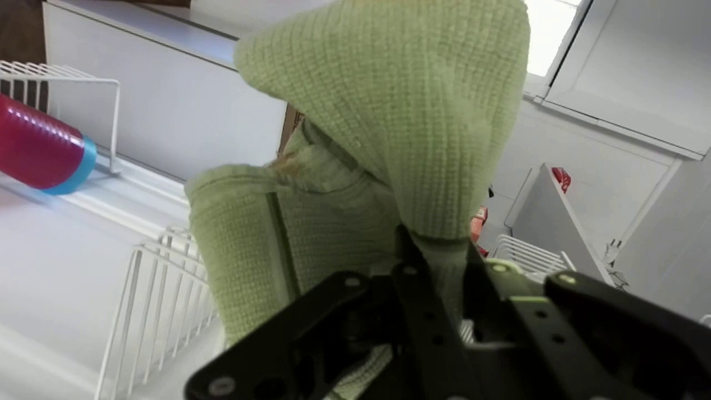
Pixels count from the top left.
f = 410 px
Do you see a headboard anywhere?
No.
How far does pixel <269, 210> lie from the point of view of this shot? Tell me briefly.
About 5.7 inches from the camera.
